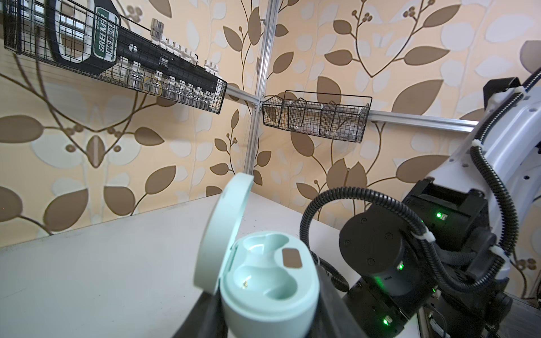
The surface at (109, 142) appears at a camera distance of 19.3 inches.
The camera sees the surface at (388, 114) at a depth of 25.3 inches.
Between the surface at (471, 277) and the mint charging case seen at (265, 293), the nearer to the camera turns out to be the mint charging case seen at (265, 293).
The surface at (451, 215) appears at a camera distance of 8.0 inches.
